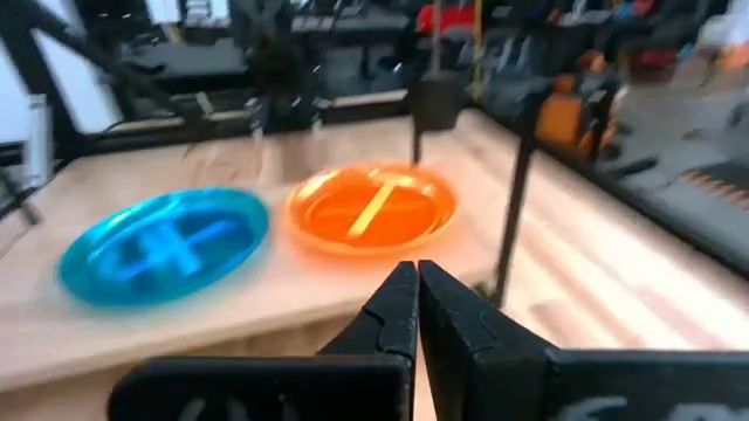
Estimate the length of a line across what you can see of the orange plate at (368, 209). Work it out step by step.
Actual size ≈ 14.8 cm
Edges: (288, 215), (456, 204)
Size in pixels = √((456 - 288)² + (215 - 204)²) = 168 px
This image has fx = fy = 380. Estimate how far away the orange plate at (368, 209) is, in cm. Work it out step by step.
Distance from the camera = focal length × actual size / size in pixels = 380 × 14.8 / 168 = 33.5 cm
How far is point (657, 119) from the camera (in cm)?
303.4
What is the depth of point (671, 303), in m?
0.307
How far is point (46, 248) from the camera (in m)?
0.332
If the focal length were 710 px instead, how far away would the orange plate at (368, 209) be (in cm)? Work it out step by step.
Distance from the camera = focal length × actual size / size in pixels = 710 × 14.8 / 168 = 62.5 cm
